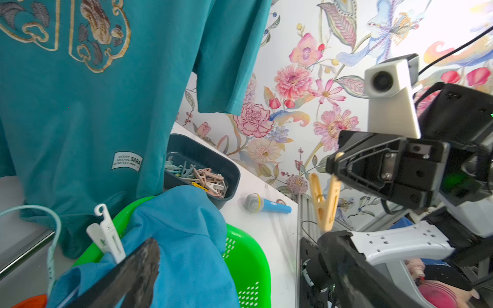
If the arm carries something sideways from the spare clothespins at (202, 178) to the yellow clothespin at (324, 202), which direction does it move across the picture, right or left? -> right
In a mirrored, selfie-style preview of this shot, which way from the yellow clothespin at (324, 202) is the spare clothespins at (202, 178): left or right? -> right
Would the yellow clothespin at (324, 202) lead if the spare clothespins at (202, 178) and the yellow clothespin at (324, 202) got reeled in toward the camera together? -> yes
